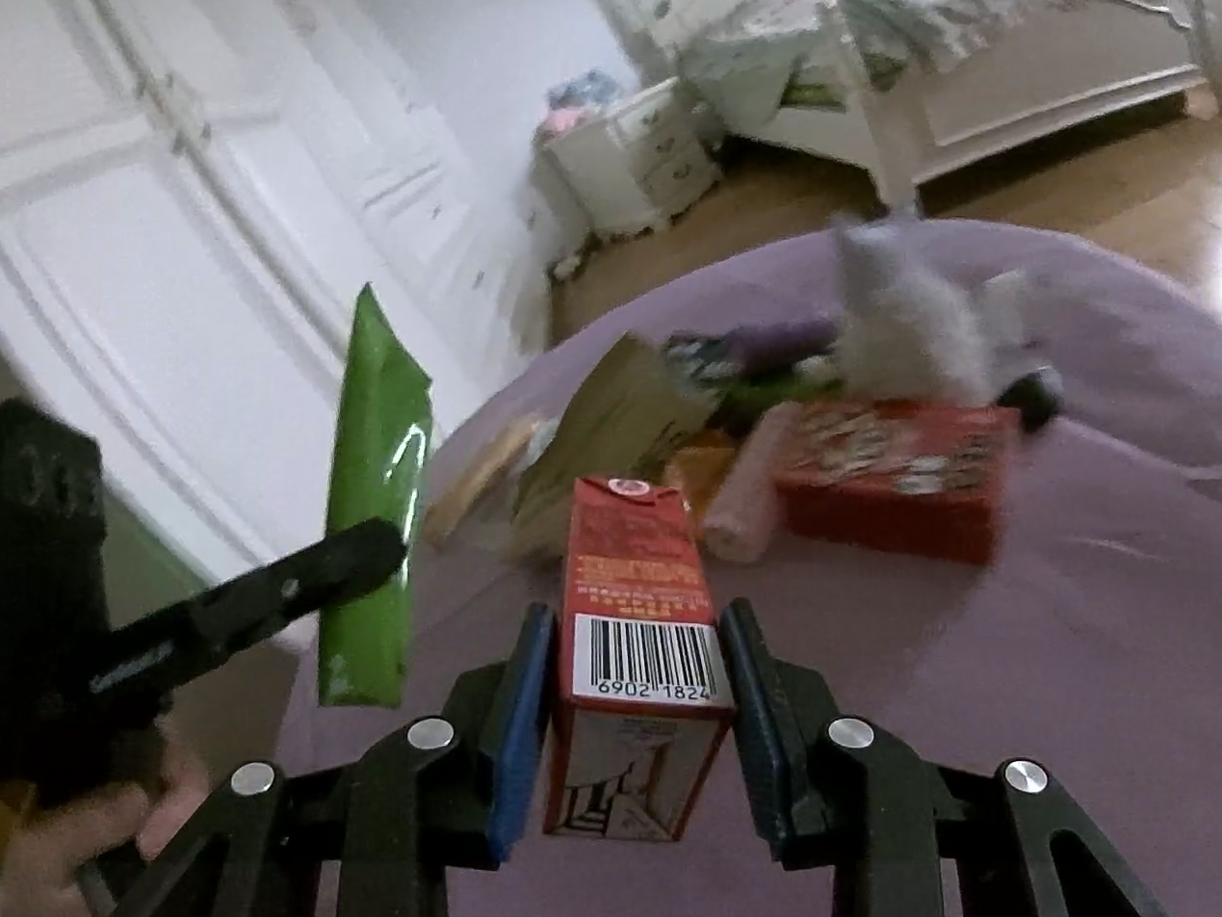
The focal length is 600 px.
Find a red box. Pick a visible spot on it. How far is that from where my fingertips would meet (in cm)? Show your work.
Where the fingertips would meet: at (635, 645), depth ≈ 12.9 cm
Red box: at (645, 700), depth ≈ 9.5 cm
Forward = object depth - fingertip depth = 9.5 - 12.9 = -3.4 cm
Right of the fingertips ≈ 0.1 cm
Down from the fingertips ≈ 0.0 cm
Total distance = sqrt(forward^2 + right^2 + down^2) = sqrt((-3.4)^2 + 0.1^2 + 0.0^2) = 3.4 cm
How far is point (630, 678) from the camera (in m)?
0.100
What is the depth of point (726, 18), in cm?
243.8
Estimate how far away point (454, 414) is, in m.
1.015
